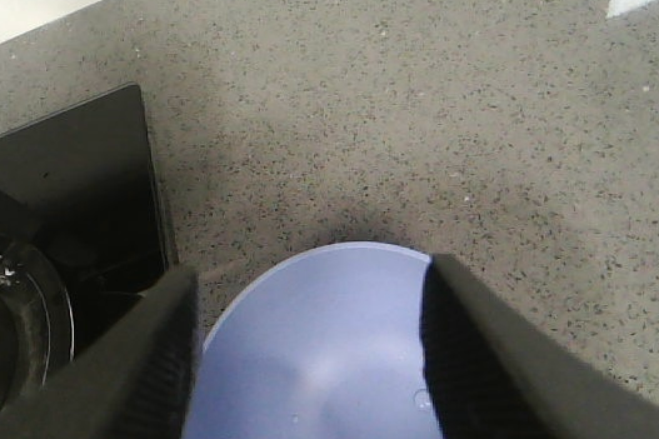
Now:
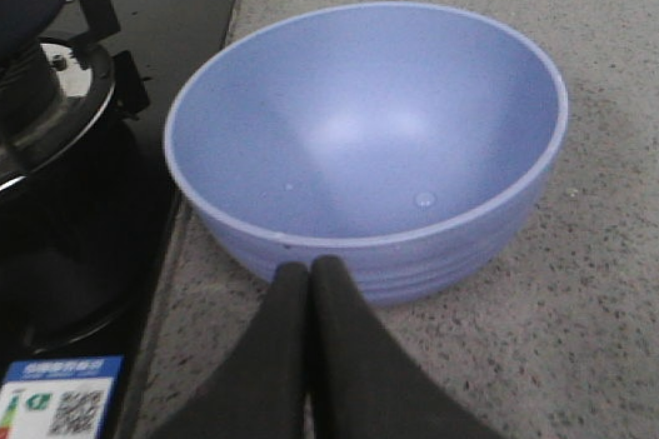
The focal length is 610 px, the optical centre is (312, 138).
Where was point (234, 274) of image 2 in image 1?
out of view
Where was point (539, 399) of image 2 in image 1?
out of view
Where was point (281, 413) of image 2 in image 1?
on the gripper
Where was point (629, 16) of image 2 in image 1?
[551, 76]
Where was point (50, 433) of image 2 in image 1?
out of view
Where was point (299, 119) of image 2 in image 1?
[282, 342]
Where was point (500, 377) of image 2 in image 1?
out of view
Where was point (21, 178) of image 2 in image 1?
out of view
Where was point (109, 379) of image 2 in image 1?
out of view
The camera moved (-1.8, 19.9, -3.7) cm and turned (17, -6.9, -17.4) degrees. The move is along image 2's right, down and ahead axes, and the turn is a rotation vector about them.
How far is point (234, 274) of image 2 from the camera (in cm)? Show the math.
Same point in image 1: out of view, so can't triangulate
Estimated depth: about 27.1 cm
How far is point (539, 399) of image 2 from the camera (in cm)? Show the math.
Same point in image 1: out of view, so can't triangulate
Estimated depth: about 21.0 cm
